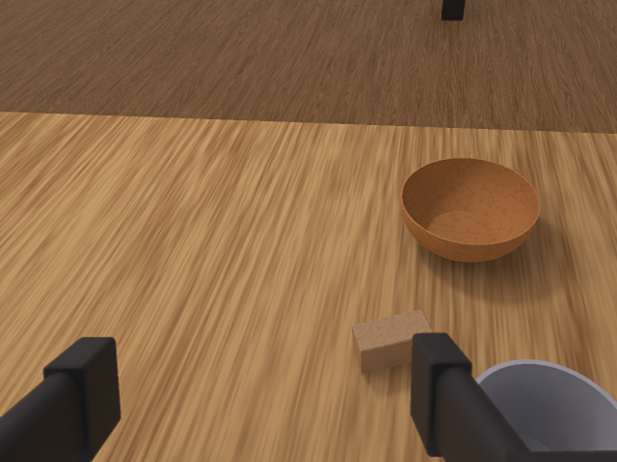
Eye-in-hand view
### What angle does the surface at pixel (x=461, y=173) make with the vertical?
16 deg

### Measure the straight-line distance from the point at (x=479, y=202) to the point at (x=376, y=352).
7.9 inches

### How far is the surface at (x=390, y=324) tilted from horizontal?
0 deg

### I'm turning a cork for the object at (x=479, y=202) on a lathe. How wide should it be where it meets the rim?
4.4 inches

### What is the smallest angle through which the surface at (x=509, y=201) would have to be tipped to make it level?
58 deg

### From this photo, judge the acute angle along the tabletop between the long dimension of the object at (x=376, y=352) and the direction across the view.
12 deg

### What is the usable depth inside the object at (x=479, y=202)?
1.7 inches

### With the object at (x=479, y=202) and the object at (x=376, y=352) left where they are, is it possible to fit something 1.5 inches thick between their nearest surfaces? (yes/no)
yes

